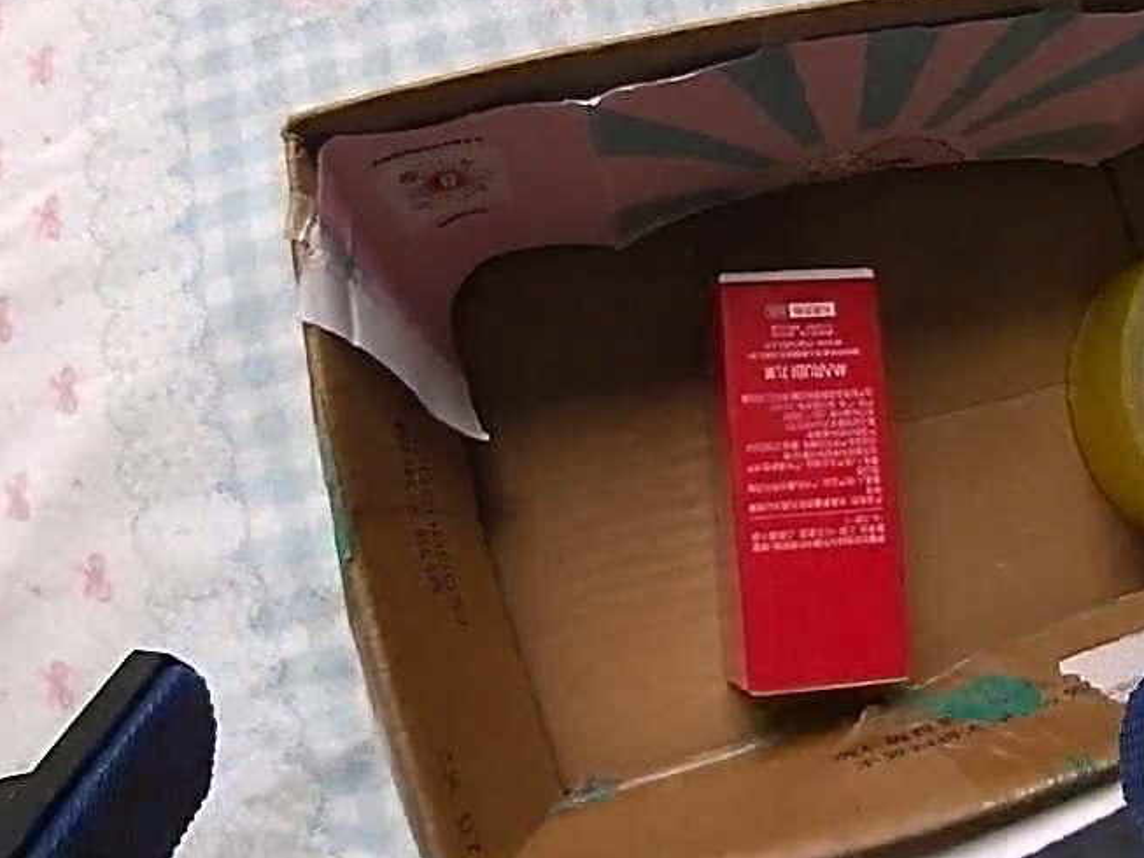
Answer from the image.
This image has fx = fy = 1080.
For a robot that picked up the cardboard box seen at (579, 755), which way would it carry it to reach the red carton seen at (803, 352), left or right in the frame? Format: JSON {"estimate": "right"}
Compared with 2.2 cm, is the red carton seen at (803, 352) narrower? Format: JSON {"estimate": false}
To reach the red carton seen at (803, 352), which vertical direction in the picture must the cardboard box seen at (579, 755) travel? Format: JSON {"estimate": "up"}
